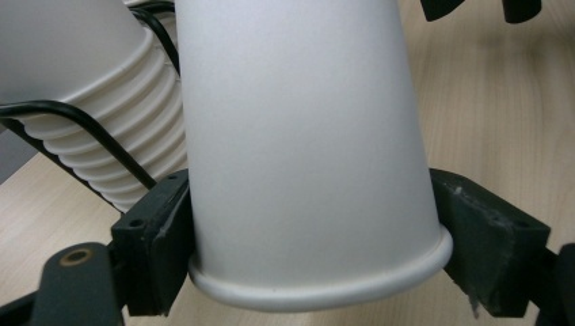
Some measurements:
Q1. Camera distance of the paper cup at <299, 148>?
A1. 2.5 inches

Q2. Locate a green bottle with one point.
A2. no green bottle in this image

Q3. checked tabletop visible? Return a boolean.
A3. false

